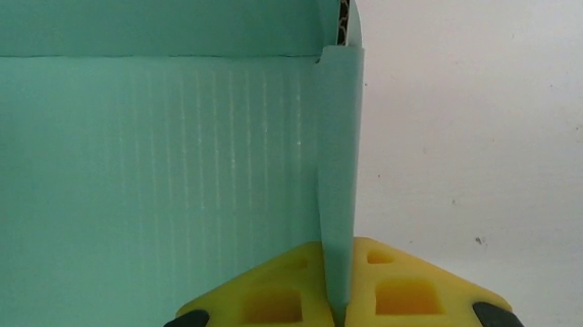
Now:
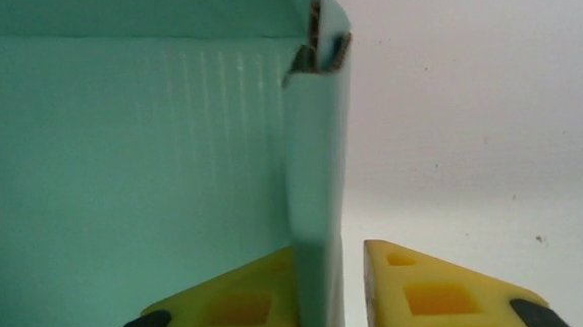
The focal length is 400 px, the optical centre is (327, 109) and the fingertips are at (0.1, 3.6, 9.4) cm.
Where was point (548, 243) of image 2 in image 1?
[487, 244]
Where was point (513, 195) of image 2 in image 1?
[452, 200]
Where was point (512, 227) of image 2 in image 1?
[452, 232]
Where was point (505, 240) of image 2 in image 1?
[447, 245]
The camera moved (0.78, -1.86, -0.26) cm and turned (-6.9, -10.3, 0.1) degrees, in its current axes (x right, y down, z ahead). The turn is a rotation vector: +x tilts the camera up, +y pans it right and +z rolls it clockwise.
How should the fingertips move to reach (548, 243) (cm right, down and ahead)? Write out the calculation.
Same point in image 1: (487, 244)
Lens distortion: small
With the camera's turn undone = (487, 244) rotated by (6.9, 10.3, -0.1) degrees = (571, 202)
Parallax in y = 202 − 243 = -41 px
Pixels from centre = 202 − 109 = 93 px
Depth = (focal length × move down − pixels from centre × move ahead) / parallax = (400 × (-1.86) − 93 × (-0.26)) / (-41) = (-744 − (-24.18)) / (-41) = -719.82 / (-41) = 17.6 cm
Right of the camera ≈ 9.9 cm
Down from the camera ≈ 6.0 cm
From the fingertips = (right, down, depth) − fingertips = (9.9, 6.0, 17.6) − (0.1, 3.6, 9.4) = (9.8, 2.4, 8.2) cm
Is that point where the fingertips would close? no
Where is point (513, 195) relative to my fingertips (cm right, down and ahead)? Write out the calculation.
Same point in image 1: (452, 200)
Lens distortion: small
With the camera's turn undone = (452, 200) rotated by (6.9, 10.3, -0.1) degrees = (533, 155)
Parallax in y = 155 − 195 = -40 px
Pixels from centre = 155 − 109 = 46 px
Depth = (focal length × move down − pixels from centre × move ahead) / parallax = (400 × (-1.86) − 46 × (-0.26)) / (-40) = (-744 − (-11.96)) / (-40) = -732.04 / (-40) = 18.3 cm
Right of the camera = (x − centre x) × depth / focal length = (513 − 327) × 18.3 / 400 = 8.5 cm
Down from the camera = (y − centre y) × depth / focal length = (195 − 109) × 18.3 / 400 = 3.9 cm
From the fingertips = (right, down, depth) − fingertips = (8.5, 3.9, 18.3) − (0.1, 3.6, 9.4) = (8.4, 0.3, 8.9) cm
Is that point where the fingertips would close? no
